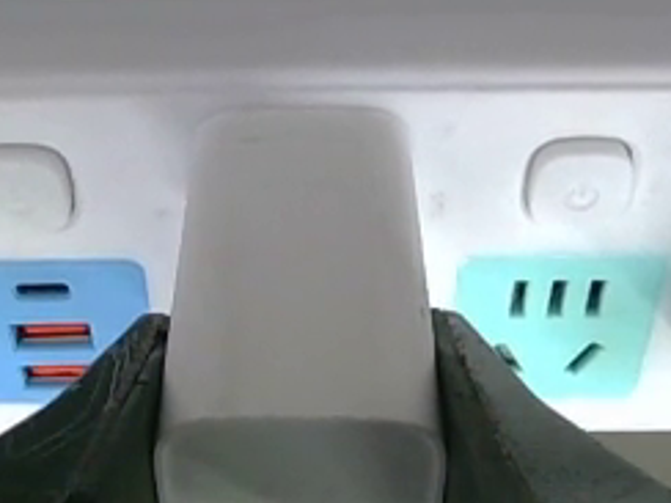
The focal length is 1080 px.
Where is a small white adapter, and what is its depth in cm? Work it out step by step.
Pixel: (301, 460)
Edges: (163, 393), (435, 393)
Span in the image = 435 − 163 = 272 px
Actual span ≈ 3.0 cm
Distance from the camera = focal length × actual span / span in the image = 1080 × 3.0 / 272 = 11.9 cm
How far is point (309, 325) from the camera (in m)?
0.122
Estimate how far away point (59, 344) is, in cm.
18.2
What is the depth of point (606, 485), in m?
0.087
